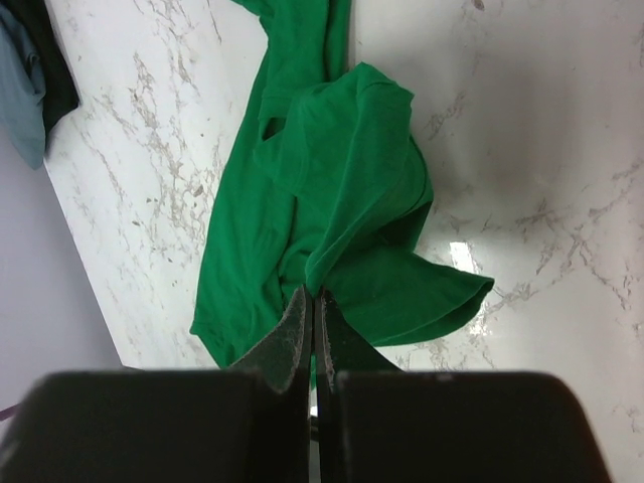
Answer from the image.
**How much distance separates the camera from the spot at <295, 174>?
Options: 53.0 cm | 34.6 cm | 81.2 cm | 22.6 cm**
34.6 cm

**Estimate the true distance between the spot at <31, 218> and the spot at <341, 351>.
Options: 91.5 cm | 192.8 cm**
91.5 cm

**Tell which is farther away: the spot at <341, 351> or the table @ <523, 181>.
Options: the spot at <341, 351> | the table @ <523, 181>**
the table @ <523, 181>

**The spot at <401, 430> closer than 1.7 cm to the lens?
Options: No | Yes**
No

